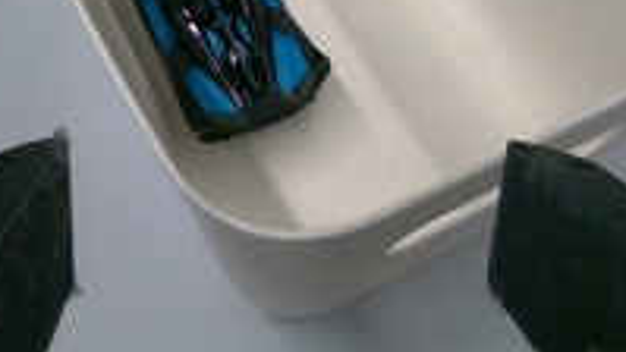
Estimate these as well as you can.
Compare the depth of point <325, 23> and the car at <221, 14>. Which is farther? Answer: Point <325, 23>.
How far away does point <4, 95> sit from the point where this was shot? Roughly is fine. Spell it out. Answer: Thirty-three centimetres.
Point <614, 337> and point <489, 7>: which of them is farther from the lens? Answer: Point <489, 7>.
